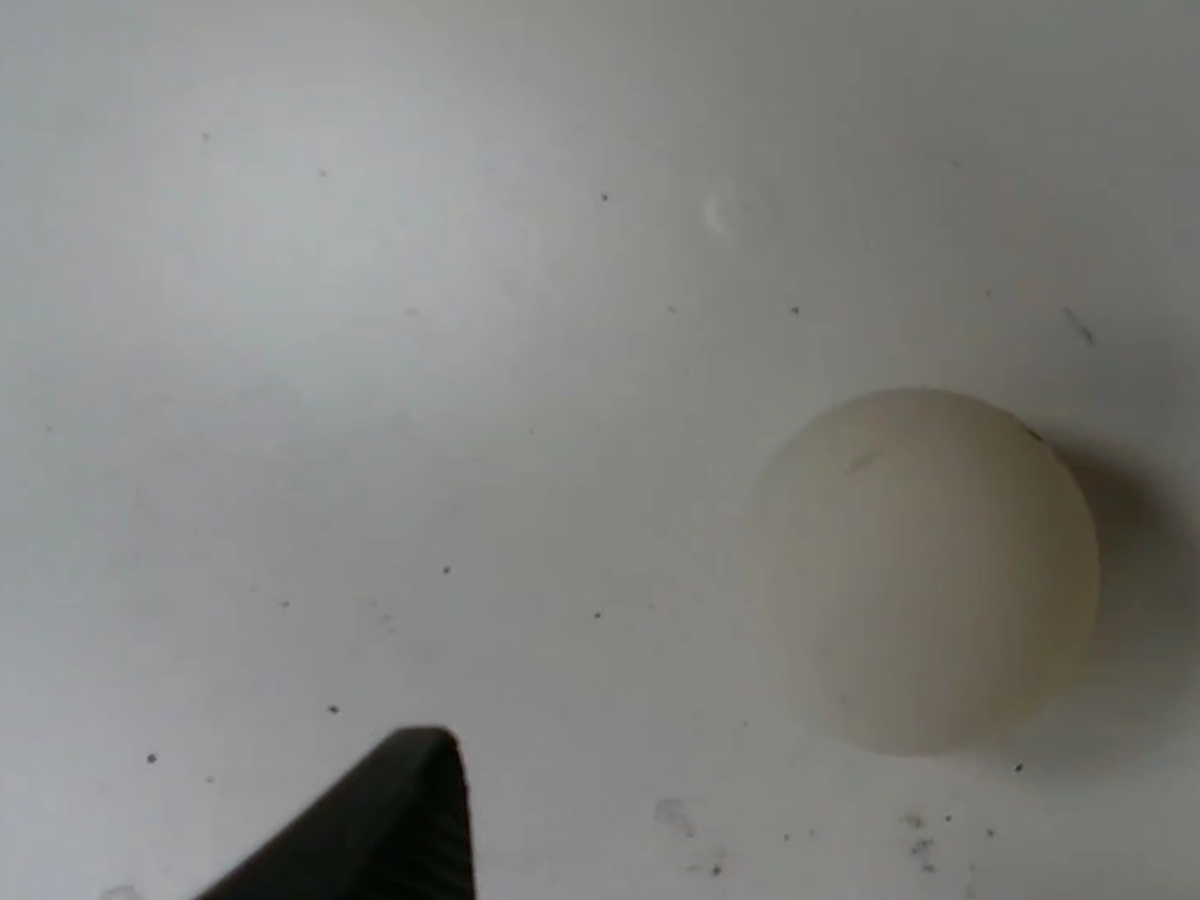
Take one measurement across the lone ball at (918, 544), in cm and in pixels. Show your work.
True size ≈ 4.3 cm
Edge pixels: (862, 397), (991, 737)
Apparent size = √((991 - 862)² + (737 - 397)²) = 364 px
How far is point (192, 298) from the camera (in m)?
0.210
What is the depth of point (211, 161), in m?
0.211
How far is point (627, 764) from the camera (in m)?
0.192
